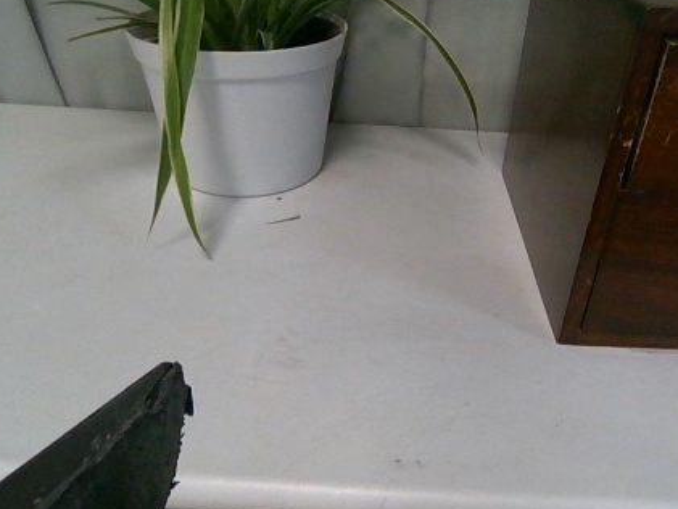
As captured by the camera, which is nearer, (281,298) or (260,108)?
(281,298)

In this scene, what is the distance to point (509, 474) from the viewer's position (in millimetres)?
319

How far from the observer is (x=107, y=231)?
51.4 cm

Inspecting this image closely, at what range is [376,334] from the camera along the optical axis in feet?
1.35

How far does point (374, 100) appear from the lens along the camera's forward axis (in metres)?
0.69

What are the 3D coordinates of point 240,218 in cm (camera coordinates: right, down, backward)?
(-7.9, -2.9, -53.4)

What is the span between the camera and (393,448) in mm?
333

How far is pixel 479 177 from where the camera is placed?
0.61 metres

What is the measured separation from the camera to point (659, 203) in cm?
33.8

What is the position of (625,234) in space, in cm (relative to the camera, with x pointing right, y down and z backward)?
(16.1, -1.1, -35.0)

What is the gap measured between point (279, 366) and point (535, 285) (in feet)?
0.65

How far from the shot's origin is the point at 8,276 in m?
0.46

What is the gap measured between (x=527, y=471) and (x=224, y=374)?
0.584 ft

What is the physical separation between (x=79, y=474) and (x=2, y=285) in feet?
1.40

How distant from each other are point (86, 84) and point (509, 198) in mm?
466

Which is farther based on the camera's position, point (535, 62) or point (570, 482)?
point (535, 62)

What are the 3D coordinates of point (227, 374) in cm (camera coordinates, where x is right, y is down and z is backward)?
(-6.4, 7.0, -37.9)

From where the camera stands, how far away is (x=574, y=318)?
388 millimetres

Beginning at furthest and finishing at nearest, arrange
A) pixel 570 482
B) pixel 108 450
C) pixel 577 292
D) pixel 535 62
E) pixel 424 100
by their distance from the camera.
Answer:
pixel 424 100 → pixel 535 62 → pixel 577 292 → pixel 570 482 → pixel 108 450

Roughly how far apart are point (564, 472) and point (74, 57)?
62.8 centimetres

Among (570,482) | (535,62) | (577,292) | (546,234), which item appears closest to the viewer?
(570,482)

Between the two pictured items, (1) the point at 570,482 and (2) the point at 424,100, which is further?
(2) the point at 424,100

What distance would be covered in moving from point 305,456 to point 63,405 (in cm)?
13.8
